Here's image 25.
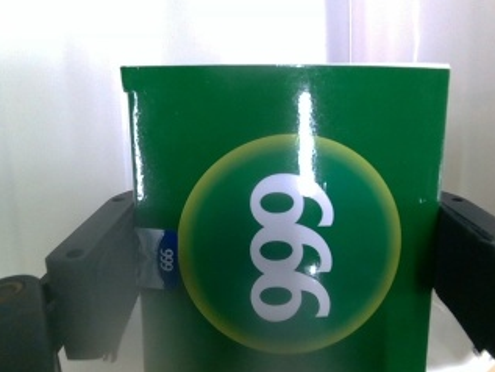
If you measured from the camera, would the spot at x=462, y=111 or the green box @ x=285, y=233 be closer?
green box @ x=285, y=233
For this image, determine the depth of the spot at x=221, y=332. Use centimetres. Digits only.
8.2
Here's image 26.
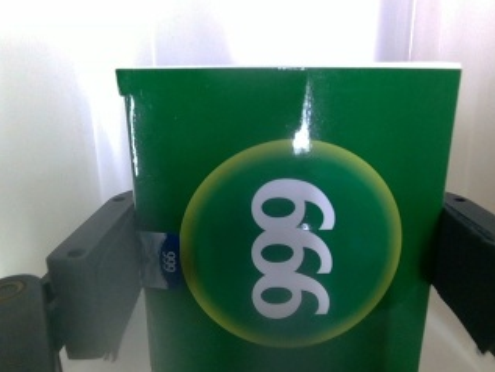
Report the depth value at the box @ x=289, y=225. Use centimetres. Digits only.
7.6
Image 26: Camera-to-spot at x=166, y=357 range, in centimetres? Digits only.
8.7
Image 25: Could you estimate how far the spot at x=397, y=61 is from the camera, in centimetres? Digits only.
21.9
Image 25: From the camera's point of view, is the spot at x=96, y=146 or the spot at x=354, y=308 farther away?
spot at x=96, y=146
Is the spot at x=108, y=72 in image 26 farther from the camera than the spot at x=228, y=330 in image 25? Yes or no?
yes
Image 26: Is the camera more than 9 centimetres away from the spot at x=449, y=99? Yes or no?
no
